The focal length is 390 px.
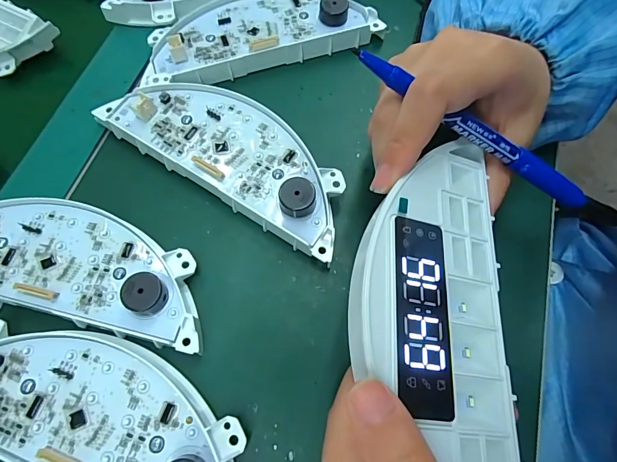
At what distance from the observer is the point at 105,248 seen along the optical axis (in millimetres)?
217

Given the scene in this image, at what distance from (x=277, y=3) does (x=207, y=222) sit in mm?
183

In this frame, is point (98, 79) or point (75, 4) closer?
point (98, 79)

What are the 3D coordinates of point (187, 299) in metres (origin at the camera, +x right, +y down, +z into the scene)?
(-0.068, 0.039, 0.216)

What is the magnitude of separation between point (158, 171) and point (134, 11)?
138 millimetres

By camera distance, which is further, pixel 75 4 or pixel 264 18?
pixel 75 4

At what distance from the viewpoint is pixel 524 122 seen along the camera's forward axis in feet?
0.65

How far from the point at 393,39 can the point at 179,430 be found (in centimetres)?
30.0

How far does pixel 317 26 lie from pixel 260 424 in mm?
269

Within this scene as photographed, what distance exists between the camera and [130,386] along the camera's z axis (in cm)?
18.8

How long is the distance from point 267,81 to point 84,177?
0.473 ft

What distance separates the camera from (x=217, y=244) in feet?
0.76

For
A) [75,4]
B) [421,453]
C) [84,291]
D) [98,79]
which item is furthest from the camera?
[75,4]

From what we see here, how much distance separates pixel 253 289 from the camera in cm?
22.3

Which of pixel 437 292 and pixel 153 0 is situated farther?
pixel 153 0

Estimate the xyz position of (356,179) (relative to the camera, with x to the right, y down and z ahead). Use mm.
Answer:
(31, -34, 254)

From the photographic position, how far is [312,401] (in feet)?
0.66

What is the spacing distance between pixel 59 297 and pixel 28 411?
5.6 cm

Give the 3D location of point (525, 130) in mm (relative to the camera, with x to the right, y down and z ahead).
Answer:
(109, -50, 199)

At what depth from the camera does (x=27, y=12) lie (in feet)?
0.95

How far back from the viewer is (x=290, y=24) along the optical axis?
0.952 ft

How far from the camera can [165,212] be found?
0.24 meters

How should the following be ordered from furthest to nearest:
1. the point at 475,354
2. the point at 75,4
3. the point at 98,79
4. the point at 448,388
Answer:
the point at 75,4 > the point at 98,79 > the point at 475,354 > the point at 448,388
